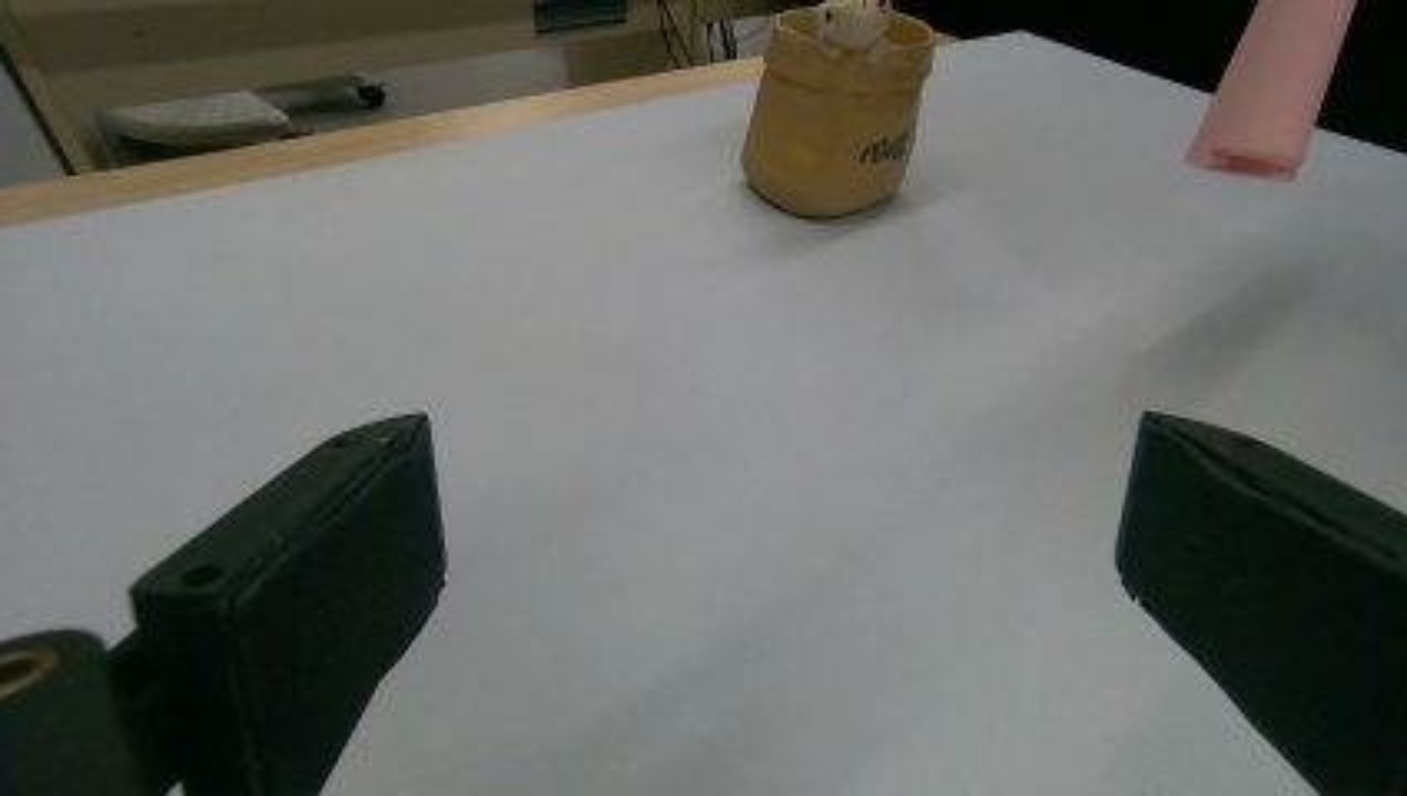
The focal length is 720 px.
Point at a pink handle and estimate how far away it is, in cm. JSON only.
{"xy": [1262, 114], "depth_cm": 22.2}
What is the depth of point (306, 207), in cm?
32.7
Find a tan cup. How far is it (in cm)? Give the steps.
Position in the image: (827, 147)
Endpoints: (756, 92), (915, 129)
Span in pixels = sqrt((915 - 756)^2 + (129 - 92)^2) = 163 px
Physical span: about 7.6 cm
Depth = focal length * physical span / span in pixels = 720 * 7.6 / 163 = 33.6 cm
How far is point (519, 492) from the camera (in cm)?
21.0
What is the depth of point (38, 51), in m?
1.019
